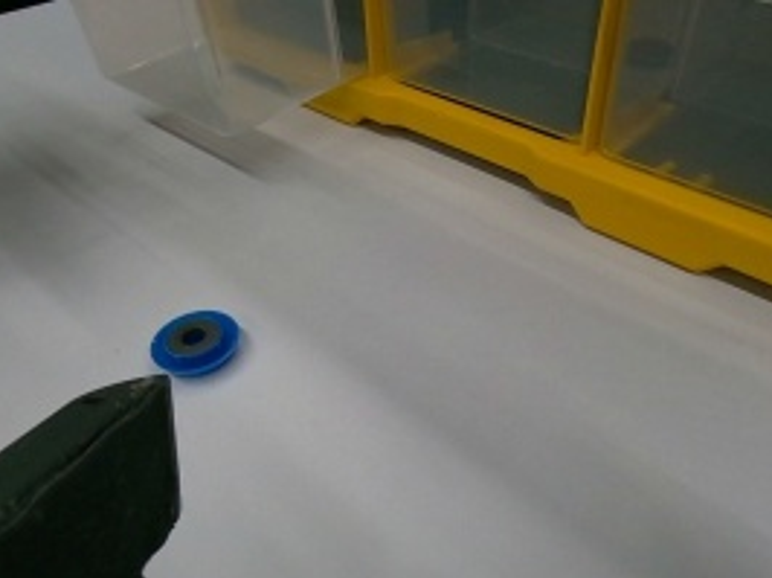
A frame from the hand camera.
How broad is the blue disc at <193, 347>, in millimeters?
The blue disc at <193, 347>: about 28 millimeters.

